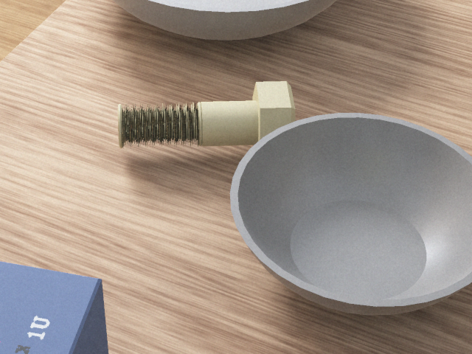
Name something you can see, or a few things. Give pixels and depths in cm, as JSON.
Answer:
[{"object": "bolt", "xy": [212, 119], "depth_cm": 41.6}]

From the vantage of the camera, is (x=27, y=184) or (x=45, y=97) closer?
(x=27, y=184)

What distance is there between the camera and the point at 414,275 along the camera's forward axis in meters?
0.381

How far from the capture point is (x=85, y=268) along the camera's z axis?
38.3cm

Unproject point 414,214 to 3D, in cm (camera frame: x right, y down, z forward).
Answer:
(7.4, 1.6, 40.3)

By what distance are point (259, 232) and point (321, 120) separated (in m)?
0.058

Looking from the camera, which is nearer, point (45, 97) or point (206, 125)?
point (206, 125)

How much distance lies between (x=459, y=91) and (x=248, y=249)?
5.85 inches

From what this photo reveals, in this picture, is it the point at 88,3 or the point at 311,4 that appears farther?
the point at 88,3

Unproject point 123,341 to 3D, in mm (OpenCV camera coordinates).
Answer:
(-41, 60, 358)

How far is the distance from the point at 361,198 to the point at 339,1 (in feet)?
0.512

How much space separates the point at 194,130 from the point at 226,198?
0.032 m

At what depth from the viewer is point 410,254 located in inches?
15.32

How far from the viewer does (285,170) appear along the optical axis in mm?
403

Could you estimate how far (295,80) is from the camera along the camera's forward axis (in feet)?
1.561

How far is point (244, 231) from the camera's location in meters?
0.358

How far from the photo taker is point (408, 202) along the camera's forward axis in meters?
0.406

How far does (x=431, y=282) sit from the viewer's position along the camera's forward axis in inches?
14.71
